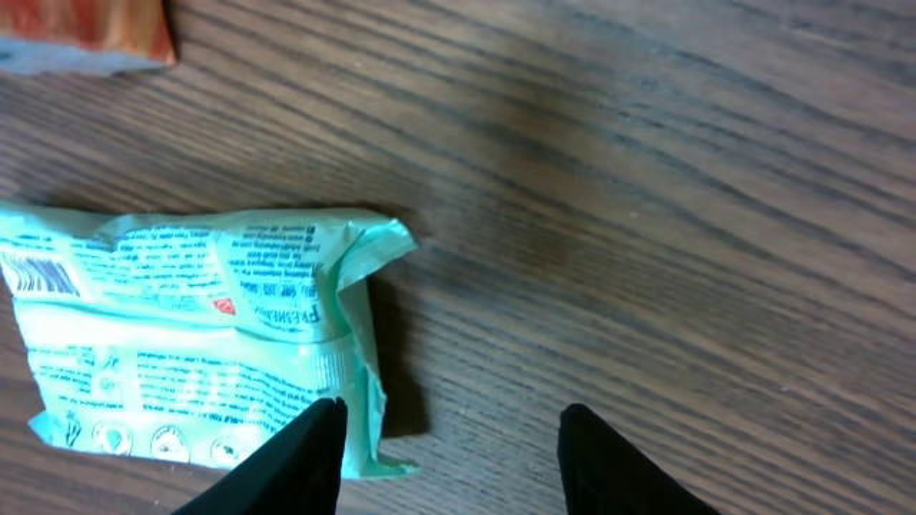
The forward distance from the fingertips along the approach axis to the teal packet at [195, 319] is 3 centimetres.
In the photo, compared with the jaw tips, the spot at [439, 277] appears higher.
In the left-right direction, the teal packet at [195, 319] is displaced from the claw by 7 centimetres to the left.
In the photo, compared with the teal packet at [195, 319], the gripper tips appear lower.
